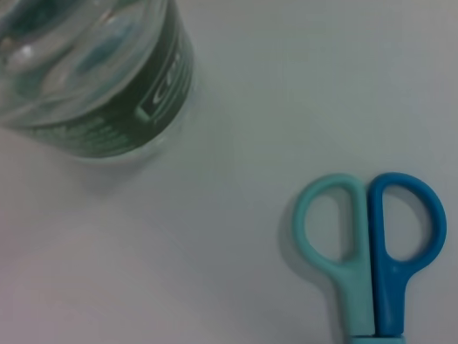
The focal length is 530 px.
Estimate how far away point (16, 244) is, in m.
0.194
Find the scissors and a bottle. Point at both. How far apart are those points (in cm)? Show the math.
Scissors: at (371, 281), depth ≈ 18.6 cm
Bottle: at (84, 57), depth ≈ 10.4 cm
Offset in the image plane ≈ 9.9 cm
Depth offset = 18.6 - 10.4 = 8.2 cm
Distance = √(offset in the image plane² + depth offset²) = √(9.9² + 8.2²) = 12.9 cm
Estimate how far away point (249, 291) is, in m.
0.190
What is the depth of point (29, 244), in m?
0.194
